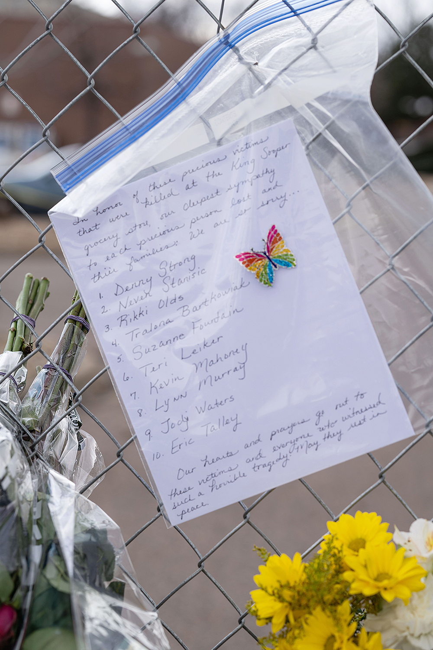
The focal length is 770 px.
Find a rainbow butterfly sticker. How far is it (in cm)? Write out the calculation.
Position in the image: (268, 258)
Edges: (248, 270), (285, 244)
Apparent span = √((285 − 248)² + (270 − 244)²) = 45 px
True span ≈ 3.8 cm
Distance from the camera = focal length × true span ÷ apparent span = 770 × 3.8 ÷ 45 = 65.0 cm
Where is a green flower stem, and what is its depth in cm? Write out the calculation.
Position in the image: (63, 361)
Edges: (39, 434), (76, 292)
Apparent span = √((76 − 39)² + (434 − 292)²) = 147 px
True span ≈ 13.4 cm
Distance from the camera = focal length × true span ÷ apparent span = 770 × 13.4 ÷ 147 = 70.2 cm
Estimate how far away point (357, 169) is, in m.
0.665
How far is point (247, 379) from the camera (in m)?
0.664
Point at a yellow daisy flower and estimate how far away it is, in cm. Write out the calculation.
Position in the image: (384, 573)
Edges: (348, 565), (422, 577)
Apparent span = √((422 − 348)² + (577 − 565)²) = 75 px
True span ≈ 5.7 cm
Distance from the camera = focal length × true span ÷ apparent span = 770 × 5.7 ÷ 75 = 58.5 cm
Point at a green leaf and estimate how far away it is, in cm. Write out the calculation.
Position in the image: (49, 606)
Edges: (39, 575), (56, 626)
Apparent span = √((56 − 39)² + (626 − 575)²) = 54 px
True span ≈ 4.0 cm
Distance from the camera = focal length × true span ÷ apparent span = 770 × 4.0 ÷ 54 = 57.0 cm
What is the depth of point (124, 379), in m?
0.660
